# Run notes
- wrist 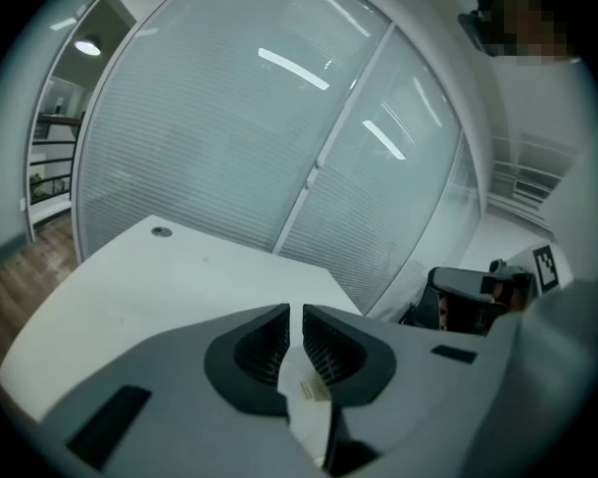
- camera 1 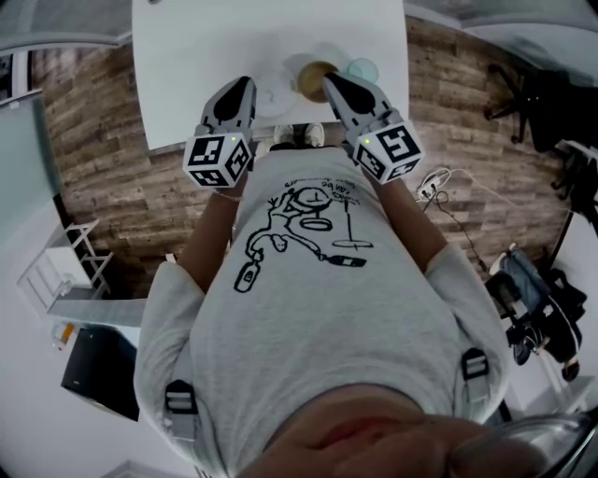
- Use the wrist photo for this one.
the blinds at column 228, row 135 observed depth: 453 mm.
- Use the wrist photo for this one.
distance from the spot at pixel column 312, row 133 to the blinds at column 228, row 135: 345 mm.
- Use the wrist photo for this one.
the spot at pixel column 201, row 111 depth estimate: 380 mm.
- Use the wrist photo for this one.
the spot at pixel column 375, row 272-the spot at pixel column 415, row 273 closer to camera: The spot at pixel column 375, row 272.
